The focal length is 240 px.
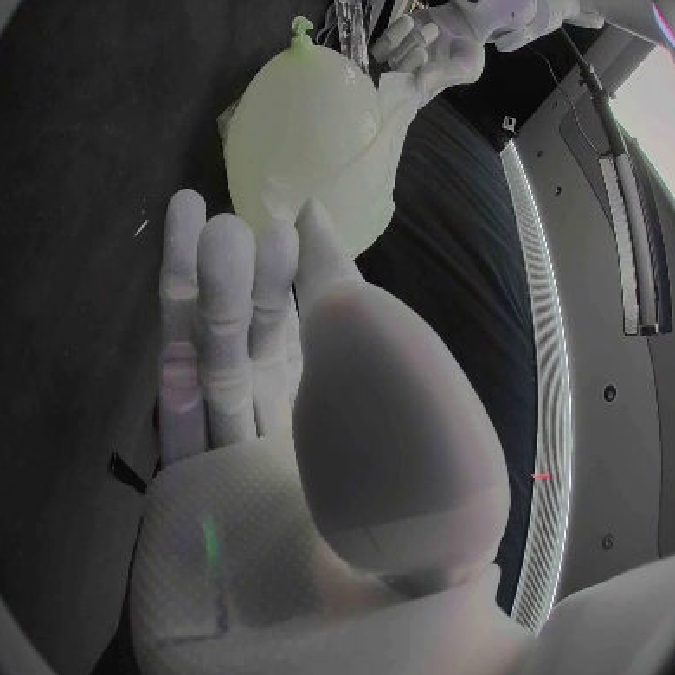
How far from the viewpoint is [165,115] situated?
93 mm

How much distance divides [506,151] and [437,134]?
4.131 ft

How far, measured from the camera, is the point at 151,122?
3.38 inches

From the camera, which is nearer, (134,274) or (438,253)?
(134,274)

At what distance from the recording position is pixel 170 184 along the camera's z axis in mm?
130

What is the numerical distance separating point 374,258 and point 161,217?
2.673 ft

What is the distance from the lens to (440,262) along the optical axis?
1.029 m

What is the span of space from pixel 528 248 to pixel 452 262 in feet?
3.461

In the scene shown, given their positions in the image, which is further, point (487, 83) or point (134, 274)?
point (487, 83)

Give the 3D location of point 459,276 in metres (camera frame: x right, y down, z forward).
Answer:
(0.613, -0.239, 1.063)

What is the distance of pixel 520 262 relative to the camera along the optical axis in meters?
1.414

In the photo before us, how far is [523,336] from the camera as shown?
121.3cm

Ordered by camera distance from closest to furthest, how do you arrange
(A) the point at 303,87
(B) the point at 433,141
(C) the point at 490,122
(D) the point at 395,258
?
(A) the point at 303,87
(D) the point at 395,258
(B) the point at 433,141
(C) the point at 490,122

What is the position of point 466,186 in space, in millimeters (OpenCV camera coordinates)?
(896, -821, 1330)

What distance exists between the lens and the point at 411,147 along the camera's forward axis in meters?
1.169

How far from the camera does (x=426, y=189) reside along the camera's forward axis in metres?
1.121

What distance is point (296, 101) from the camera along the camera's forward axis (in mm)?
120

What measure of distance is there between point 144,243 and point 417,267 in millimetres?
987

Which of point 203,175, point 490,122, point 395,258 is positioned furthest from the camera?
point 490,122

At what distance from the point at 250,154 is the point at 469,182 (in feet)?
5.814

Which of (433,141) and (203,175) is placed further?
(433,141)

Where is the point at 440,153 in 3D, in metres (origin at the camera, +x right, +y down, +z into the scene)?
(0.711, -0.995, 1.303)

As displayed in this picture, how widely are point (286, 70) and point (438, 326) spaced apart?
0.959 metres
